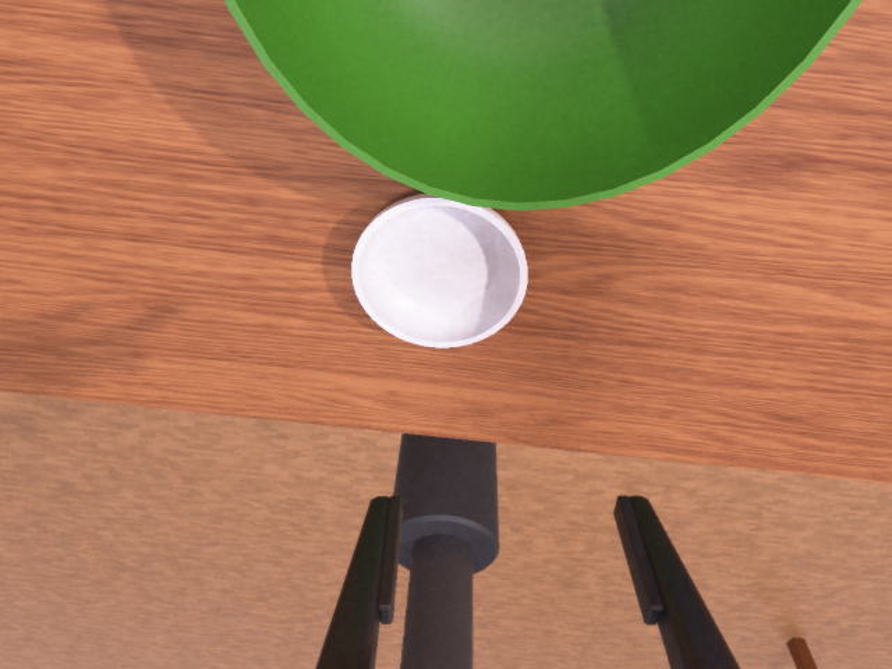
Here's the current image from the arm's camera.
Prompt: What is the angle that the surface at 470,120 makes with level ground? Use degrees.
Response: 59 deg.

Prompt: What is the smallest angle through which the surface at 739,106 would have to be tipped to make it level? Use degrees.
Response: 80 deg.

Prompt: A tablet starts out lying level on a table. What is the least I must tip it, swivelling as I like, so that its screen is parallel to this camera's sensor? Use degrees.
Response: 38 deg.

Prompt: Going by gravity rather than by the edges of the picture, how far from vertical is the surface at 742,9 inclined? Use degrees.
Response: 31 deg.

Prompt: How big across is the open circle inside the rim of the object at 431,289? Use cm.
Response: 8.1 cm.

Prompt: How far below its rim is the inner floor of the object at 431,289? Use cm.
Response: 1.7 cm.

